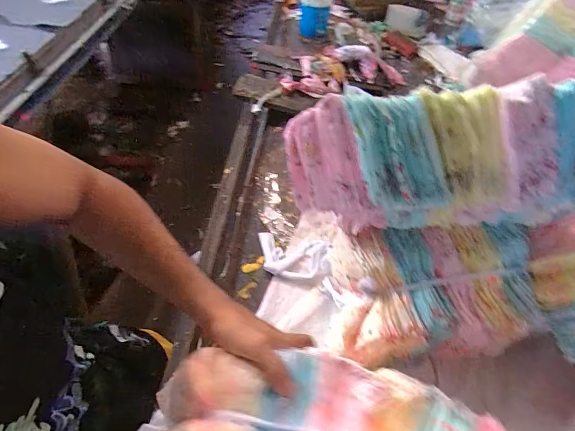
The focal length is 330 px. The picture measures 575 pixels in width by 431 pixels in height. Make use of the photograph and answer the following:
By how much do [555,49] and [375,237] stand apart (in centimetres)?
68.6

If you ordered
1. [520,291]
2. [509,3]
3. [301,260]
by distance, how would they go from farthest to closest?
[509,3], [301,260], [520,291]

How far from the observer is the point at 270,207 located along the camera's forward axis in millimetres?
718

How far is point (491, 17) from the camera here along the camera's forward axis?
104.6cm

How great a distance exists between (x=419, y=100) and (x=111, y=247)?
1.261ft

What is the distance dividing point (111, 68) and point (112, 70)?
0.012 meters

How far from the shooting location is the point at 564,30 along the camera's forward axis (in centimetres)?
70.1

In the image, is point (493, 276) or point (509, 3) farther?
point (509, 3)

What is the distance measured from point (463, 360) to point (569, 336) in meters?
0.152

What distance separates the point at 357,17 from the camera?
1228 mm

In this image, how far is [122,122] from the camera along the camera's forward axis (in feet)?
7.153

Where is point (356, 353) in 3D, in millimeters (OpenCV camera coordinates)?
(100, 195, 466)

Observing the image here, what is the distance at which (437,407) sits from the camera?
15.17 inches

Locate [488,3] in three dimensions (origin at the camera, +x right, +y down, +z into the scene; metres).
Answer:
(0.669, -0.704, 1.031)

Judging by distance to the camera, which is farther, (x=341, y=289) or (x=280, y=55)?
(x=280, y=55)

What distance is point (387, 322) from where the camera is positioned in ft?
1.478

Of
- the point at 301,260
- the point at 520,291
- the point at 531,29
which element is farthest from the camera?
the point at 531,29

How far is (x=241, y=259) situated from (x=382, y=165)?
1.245 ft

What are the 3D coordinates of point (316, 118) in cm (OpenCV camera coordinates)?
(3.4, -11.0, 36.9)

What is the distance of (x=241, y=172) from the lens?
0.804 meters

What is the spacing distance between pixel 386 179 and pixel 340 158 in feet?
0.187

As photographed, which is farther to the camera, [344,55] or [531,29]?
[344,55]

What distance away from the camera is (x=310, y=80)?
0.955m
